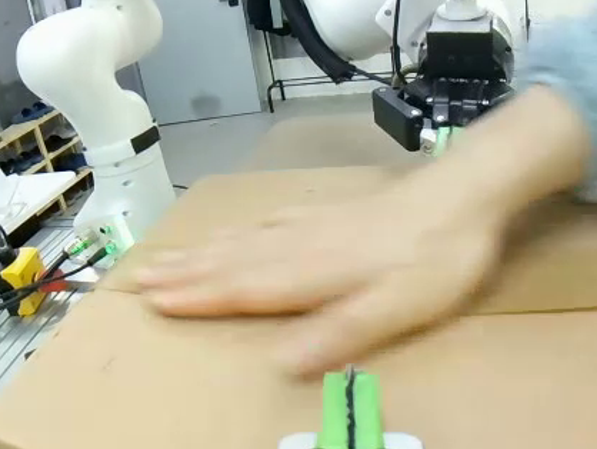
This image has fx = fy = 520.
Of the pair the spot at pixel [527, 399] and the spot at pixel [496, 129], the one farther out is the spot at pixel [496, 129].
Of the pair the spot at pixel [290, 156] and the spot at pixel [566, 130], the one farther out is the spot at pixel [290, 156].
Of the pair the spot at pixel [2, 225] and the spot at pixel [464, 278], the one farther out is the spot at pixel [2, 225].
